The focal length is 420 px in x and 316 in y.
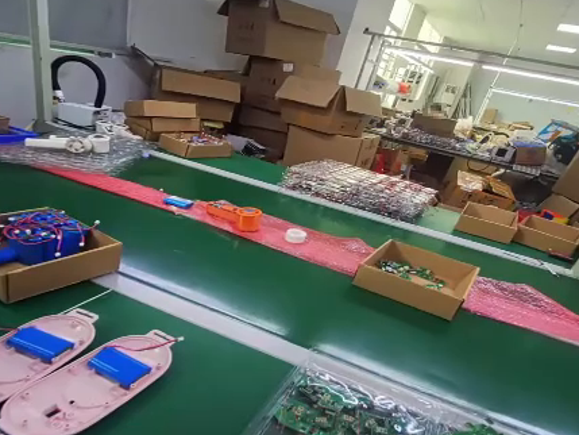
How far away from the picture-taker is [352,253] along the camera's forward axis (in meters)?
0.97

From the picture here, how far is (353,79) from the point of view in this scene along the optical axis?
386.1 centimetres

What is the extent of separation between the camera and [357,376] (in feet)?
1.90

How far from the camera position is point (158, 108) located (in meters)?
1.64

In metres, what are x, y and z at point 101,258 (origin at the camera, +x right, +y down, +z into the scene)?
(-0.300, 0.088, 0.729)

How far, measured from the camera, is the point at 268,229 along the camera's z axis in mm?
1021

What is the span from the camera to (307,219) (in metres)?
1.47

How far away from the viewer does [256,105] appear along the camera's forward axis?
281.2 cm

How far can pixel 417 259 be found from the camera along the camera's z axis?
3.096 ft

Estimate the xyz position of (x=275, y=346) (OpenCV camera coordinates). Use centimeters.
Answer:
(-1.6, 24.3, 61.6)

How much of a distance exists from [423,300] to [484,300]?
190 millimetres

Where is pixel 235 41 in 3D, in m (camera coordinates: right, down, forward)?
(-0.336, -1.535, 2.823)

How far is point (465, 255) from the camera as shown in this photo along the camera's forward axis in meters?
1.34
